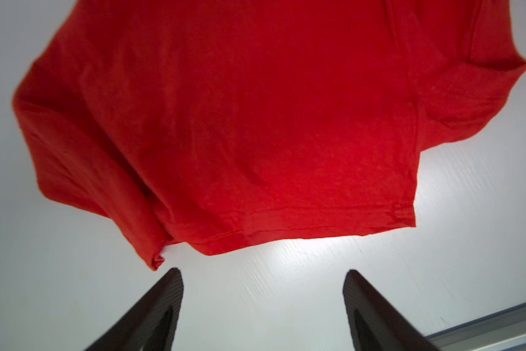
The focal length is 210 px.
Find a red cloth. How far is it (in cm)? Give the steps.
Location: (229, 115)
Edge pixels: (20, 126), (483, 126)
Apparent size = 483 - 20 = 463 px
True size: about 43.5 cm
Distance = focal length * true size / apparent size = 210 * 43.5 / 463 = 19.7 cm
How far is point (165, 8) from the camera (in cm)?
18.6
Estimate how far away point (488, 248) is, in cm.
19.1
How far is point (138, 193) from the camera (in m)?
0.22
